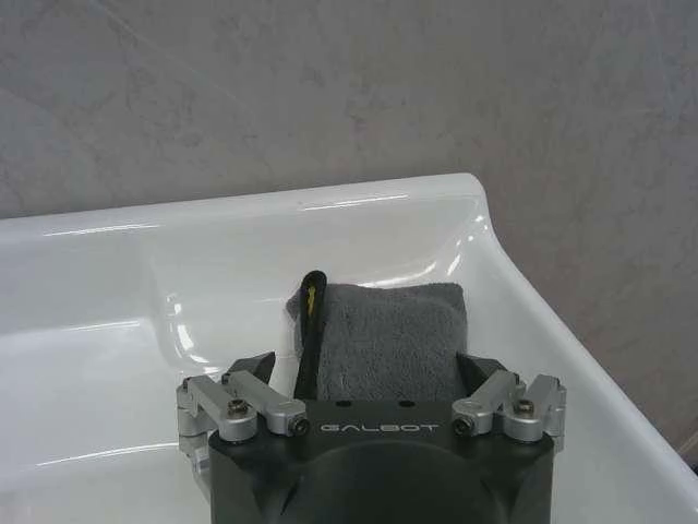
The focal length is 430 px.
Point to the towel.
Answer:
(382, 340)

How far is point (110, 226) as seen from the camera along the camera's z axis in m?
0.250

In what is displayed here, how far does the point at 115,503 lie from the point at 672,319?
603 mm

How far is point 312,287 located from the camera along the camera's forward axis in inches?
10.45

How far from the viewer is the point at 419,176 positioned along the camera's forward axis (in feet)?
1.006

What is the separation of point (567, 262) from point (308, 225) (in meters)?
0.274

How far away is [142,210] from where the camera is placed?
0.259 meters

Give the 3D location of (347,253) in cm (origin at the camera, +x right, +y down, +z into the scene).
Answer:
(0.2, -0.8, 27.9)

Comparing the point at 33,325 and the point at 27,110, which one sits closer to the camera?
the point at 27,110

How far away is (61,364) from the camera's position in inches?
10.00

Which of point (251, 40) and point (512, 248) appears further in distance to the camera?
point (512, 248)

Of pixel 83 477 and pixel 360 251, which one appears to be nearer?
pixel 83 477

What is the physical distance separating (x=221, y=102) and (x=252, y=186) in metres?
0.056

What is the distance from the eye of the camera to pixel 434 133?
29.1 cm

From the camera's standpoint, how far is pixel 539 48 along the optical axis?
27.2 cm

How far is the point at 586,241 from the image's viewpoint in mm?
397

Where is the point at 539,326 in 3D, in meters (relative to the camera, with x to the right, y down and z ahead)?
(0.106, 0.034, 0.230)

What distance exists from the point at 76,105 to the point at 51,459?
18.5 centimetres
